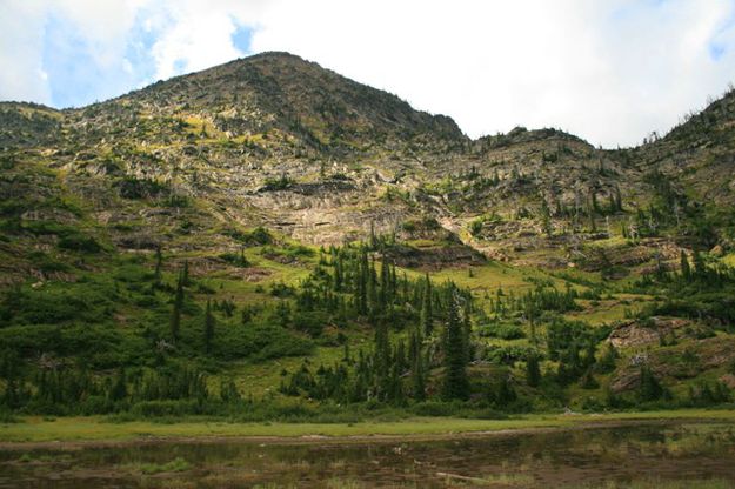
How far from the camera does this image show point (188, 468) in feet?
127

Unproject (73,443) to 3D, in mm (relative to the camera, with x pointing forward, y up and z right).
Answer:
(53875, -19140, -28230)

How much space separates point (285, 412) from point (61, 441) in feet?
98.9

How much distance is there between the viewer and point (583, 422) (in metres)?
69.3

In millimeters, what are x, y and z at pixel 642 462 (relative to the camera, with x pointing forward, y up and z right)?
(36812, -14313, 18055)

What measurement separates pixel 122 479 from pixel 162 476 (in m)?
2.31

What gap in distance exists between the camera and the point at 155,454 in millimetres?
47094

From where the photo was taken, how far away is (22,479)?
33844 mm

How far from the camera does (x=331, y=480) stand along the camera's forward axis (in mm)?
32938

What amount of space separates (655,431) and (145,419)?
195ft

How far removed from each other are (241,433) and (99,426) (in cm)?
1850

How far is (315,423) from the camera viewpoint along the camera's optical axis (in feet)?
241

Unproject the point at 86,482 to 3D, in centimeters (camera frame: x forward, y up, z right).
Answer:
(3278, -1391, -1642)

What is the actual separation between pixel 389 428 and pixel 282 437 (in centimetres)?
1300

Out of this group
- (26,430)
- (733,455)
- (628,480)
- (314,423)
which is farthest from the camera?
(314,423)

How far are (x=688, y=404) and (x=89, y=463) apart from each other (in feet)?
243

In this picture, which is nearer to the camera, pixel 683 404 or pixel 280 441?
pixel 280 441

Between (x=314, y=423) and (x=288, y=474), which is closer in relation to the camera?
(x=288, y=474)

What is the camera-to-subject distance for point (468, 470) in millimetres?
36438

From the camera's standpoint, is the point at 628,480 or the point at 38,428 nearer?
the point at 628,480

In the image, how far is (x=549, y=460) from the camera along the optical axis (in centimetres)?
3978

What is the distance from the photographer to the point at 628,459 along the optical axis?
3853 cm

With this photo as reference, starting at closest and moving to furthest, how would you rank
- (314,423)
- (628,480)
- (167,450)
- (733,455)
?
(628,480)
(733,455)
(167,450)
(314,423)
